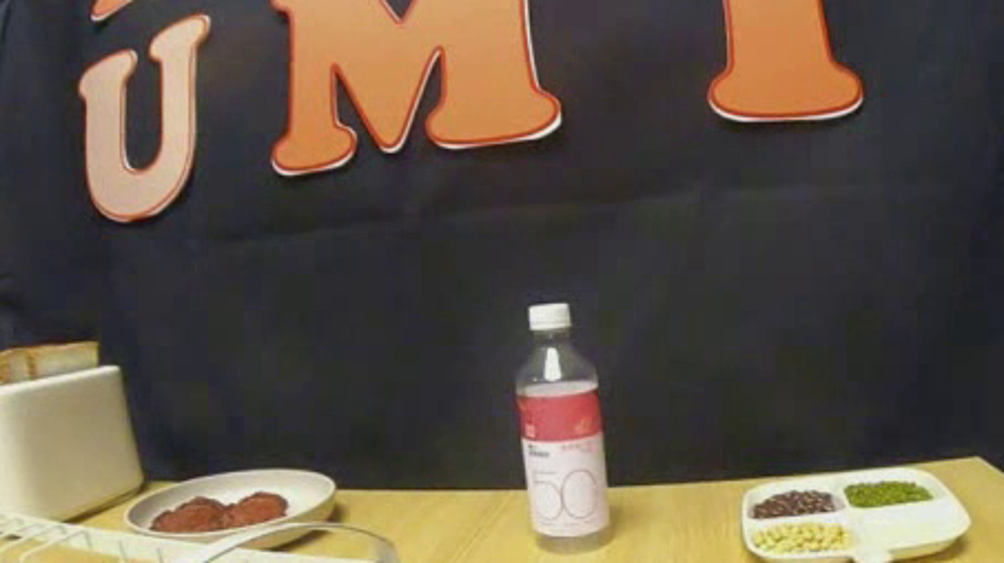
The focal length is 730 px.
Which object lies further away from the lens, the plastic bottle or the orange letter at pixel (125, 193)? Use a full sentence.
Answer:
Between the plastic bottle and the orange letter at pixel (125, 193), the object deeper in the scene is the orange letter.
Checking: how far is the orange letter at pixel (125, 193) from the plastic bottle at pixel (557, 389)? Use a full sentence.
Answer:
From the orange letter at pixel (125, 193) to the plastic bottle at pixel (557, 389) it is 0.782 metres.
